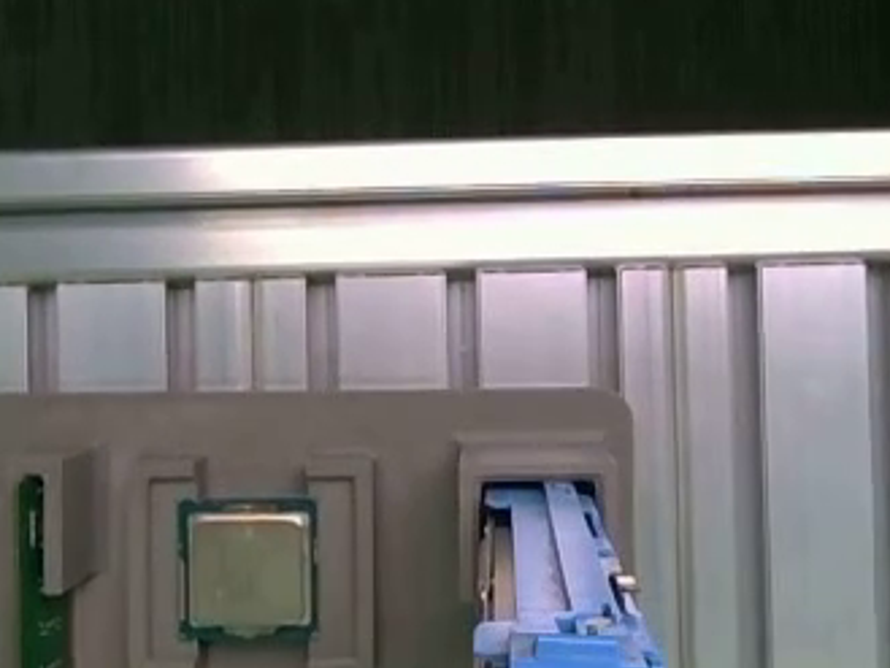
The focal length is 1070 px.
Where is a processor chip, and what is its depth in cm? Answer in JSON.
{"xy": [244, 550], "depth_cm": 27.9}
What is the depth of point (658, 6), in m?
1.129
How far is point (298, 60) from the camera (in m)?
1.120
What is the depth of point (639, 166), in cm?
30.2
